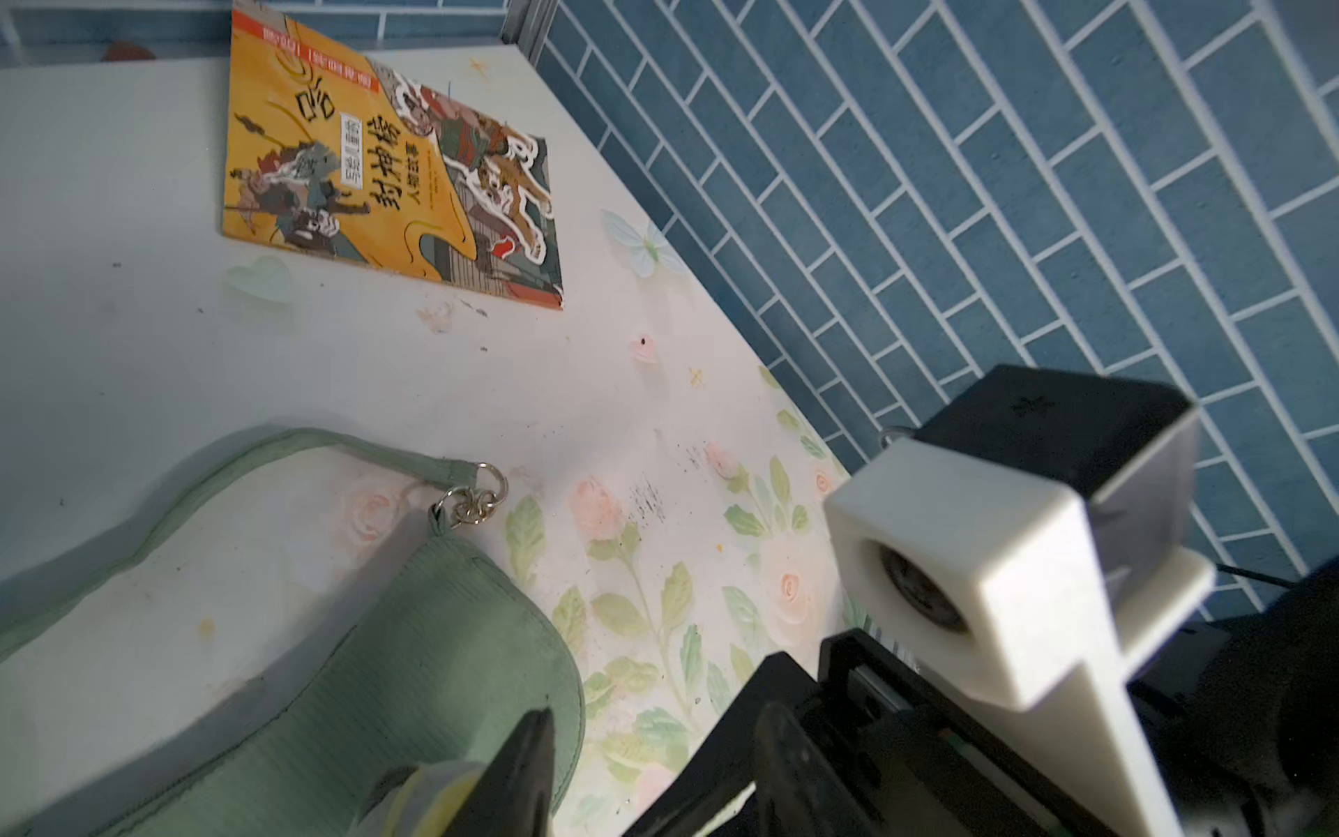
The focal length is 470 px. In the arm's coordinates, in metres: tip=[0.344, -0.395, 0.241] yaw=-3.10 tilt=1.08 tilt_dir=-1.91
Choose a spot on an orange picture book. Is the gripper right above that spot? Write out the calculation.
Orange picture book: pixel (374, 176)
Going straight down, the gripper lands at: (422, 719)
Error right in the picture: about -0.108 m
Error up in the picture: about 0.330 m
Picture right, in the arm's axes = (cos(yaw), sin(yaw)) = (cos(-3.10), sin(-3.10)) = (-0.999, -0.042)
Picture up, in the arm's axes = (-sin(yaw), cos(yaw)) = (0.042, -0.999)
Move = error right * picture right + error up * picture up = -0.108 * (-0.999, -0.042) + 0.330 * (0.042, -0.999) = (0.122, -0.325) m
New position = tip + move = (0.344, -0.395) + (0.122, -0.325) = (0.466, -0.720) m
Distance to move = sqrt(0.122^2 + (-0.325)^2) = 0.347 m
Lined up (within 0.02 m)? 0.347 >= 0.02, so no
